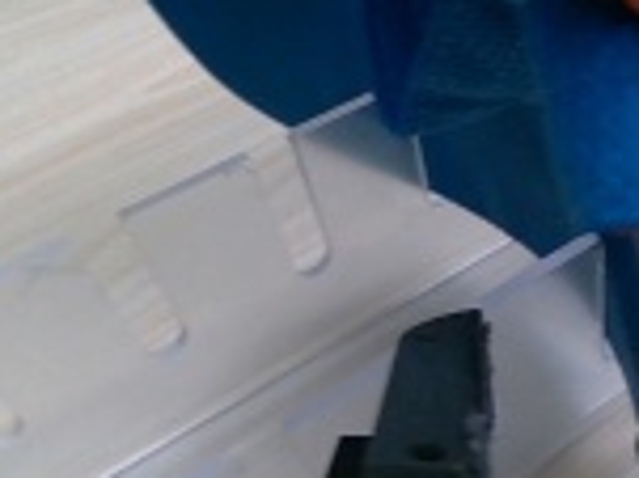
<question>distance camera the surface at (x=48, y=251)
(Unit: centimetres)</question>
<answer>19.2 centimetres.</answer>
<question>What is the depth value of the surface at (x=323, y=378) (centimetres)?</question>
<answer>23.6 centimetres.</answer>
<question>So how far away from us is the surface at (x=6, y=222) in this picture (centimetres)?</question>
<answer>30.8 centimetres.</answer>
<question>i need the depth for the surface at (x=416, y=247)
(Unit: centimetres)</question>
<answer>24.0 centimetres.</answer>
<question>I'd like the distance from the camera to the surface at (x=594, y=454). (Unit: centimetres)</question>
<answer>20.7 centimetres.</answer>
